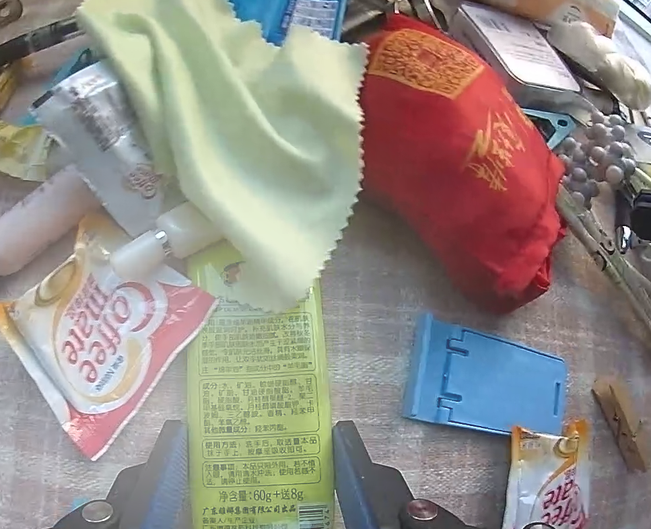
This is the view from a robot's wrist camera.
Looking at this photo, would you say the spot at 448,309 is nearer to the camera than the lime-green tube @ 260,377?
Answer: No
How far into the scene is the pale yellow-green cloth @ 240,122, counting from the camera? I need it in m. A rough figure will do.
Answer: 0.13
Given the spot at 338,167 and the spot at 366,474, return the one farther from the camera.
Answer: spot at 338,167
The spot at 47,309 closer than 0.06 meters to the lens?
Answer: No
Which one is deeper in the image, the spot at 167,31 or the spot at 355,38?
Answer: spot at 355,38
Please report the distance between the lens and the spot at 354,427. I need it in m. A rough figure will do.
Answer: 0.11
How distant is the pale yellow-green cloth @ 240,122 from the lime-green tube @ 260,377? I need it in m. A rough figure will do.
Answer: 0.08
